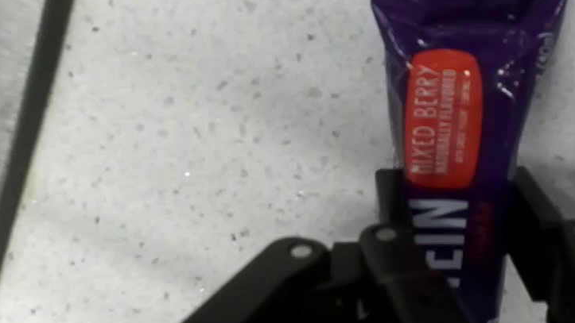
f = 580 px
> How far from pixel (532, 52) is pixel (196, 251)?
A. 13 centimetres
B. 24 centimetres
A.
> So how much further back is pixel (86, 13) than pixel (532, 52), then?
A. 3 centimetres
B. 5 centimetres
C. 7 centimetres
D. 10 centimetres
B.
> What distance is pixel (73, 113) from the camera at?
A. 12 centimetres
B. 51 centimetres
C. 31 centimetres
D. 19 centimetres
D.
